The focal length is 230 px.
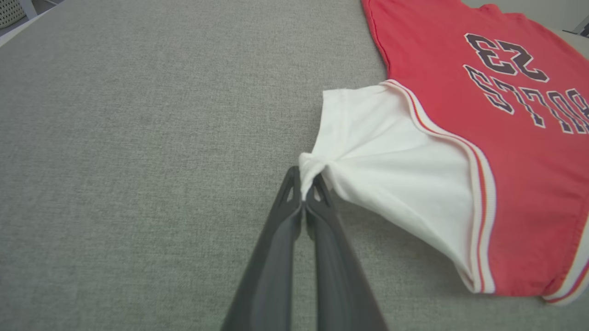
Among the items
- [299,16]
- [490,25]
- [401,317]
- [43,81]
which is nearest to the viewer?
[401,317]

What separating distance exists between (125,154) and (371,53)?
0.23 m

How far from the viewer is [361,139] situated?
15.0 centimetres

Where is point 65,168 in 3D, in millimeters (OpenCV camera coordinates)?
(-142, 7, 133)

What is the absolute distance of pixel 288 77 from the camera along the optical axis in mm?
190

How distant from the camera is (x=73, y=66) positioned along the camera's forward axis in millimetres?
181

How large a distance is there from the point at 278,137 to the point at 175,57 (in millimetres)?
123

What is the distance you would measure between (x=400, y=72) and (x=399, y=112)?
64 mm

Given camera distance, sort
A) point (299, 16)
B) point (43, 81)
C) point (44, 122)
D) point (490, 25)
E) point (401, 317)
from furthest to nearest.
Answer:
1. point (490, 25)
2. point (299, 16)
3. point (43, 81)
4. point (44, 122)
5. point (401, 317)

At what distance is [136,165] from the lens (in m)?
0.14

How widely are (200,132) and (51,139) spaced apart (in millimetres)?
98

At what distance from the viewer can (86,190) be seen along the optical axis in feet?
0.42

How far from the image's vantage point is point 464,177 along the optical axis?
13.7 cm

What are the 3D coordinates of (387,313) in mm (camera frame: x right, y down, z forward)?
(51, 85, 119)

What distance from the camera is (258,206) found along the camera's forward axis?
0.445ft

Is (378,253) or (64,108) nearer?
(378,253)

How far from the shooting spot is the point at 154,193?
13.3 cm

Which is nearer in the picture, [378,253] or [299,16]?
[378,253]

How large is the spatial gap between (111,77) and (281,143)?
5.90 inches

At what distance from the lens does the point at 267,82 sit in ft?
0.61

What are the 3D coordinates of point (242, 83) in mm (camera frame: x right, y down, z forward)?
(-41, -60, 182)

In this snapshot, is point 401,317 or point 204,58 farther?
point 204,58

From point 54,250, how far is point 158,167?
0.07 metres
